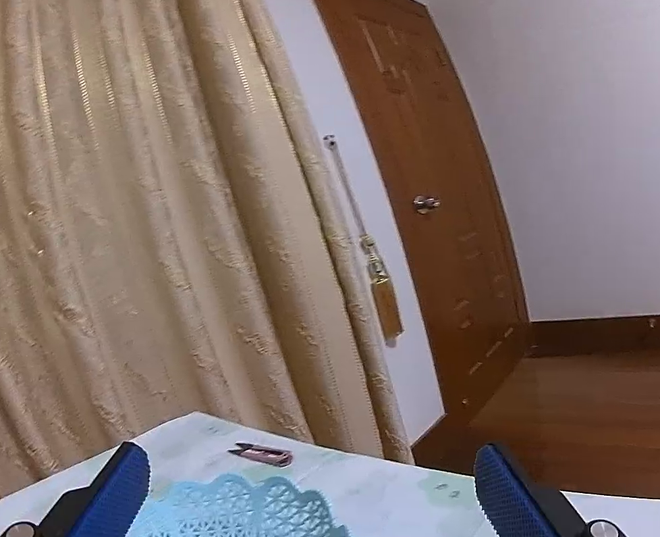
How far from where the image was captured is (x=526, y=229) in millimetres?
2128

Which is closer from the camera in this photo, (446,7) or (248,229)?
(248,229)

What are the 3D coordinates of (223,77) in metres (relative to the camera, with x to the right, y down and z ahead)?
(-0.251, -0.479, 0.926)

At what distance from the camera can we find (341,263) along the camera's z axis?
1008 millimetres

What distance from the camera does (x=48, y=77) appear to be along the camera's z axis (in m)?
0.697

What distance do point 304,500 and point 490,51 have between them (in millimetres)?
2446

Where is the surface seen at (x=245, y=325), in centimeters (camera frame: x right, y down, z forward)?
(-18.1, 12.2, 87.6)

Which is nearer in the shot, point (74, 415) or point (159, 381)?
point (74, 415)

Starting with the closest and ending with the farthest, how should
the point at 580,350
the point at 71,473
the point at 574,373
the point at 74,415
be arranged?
the point at 71,473, the point at 74,415, the point at 574,373, the point at 580,350

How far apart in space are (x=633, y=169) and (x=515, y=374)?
4.151 feet

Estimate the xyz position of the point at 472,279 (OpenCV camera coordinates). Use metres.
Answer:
(0.647, 0.039, 1.811)

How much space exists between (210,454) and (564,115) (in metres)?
2.216

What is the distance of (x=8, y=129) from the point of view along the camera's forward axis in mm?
594

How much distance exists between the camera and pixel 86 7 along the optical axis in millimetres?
735

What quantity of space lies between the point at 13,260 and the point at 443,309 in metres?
1.445

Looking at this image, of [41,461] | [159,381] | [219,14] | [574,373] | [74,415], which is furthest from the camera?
[574,373]

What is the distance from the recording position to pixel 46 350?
0.641m

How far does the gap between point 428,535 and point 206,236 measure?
0.764 metres

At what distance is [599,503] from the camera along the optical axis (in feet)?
0.596

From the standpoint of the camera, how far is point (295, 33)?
1.329 metres

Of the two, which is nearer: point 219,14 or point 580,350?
point 219,14

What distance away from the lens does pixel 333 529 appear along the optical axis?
0.604ft

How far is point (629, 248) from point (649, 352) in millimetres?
545
